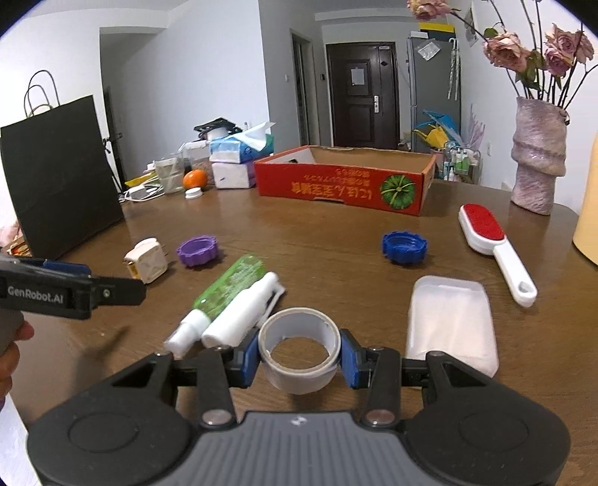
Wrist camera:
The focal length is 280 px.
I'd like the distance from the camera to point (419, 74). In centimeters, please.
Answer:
Depth: 219.5 centimeters.
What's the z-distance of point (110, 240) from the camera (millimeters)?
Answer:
Looks like 468 millimeters.
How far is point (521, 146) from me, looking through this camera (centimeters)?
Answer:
Depth: 39.4 centimeters.
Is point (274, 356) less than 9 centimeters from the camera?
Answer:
no
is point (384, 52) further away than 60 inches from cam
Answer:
yes
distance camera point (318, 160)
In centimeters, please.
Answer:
Depth: 69.6 centimeters.
